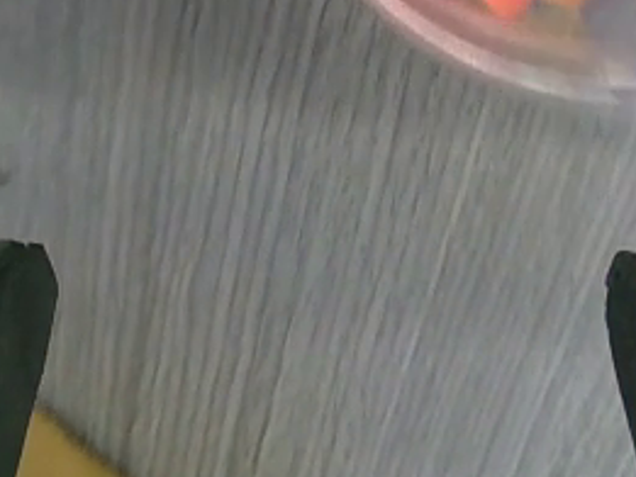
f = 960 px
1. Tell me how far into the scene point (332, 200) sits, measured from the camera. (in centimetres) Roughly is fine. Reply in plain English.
19 centimeters.
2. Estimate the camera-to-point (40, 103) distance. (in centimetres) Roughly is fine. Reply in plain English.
Somewhere near 18 centimeters.
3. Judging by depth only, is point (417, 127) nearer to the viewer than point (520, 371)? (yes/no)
yes
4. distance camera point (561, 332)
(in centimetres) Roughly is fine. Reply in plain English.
Somewhere near 20 centimeters.
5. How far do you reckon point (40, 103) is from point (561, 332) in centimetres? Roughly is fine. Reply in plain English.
Estimated: 11 centimeters.
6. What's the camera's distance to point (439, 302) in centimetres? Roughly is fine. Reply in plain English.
It's about 20 centimeters away.
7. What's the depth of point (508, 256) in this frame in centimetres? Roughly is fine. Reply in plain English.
It's about 19 centimeters away.
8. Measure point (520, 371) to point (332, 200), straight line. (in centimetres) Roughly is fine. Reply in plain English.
6 centimeters or so.
